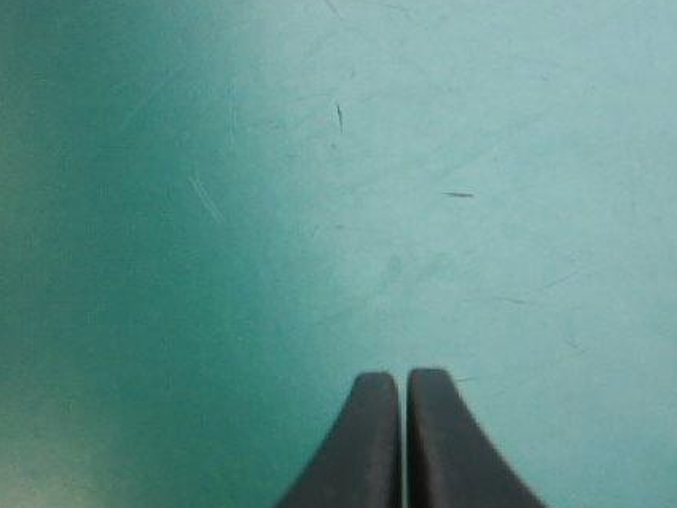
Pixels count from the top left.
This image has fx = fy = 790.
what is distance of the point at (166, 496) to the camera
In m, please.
0.251m
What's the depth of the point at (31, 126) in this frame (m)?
0.281m
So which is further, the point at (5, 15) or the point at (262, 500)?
The point at (5, 15)
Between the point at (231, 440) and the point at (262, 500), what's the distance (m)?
0.021m
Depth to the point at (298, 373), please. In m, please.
0.258m
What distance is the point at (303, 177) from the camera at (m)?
0.274m
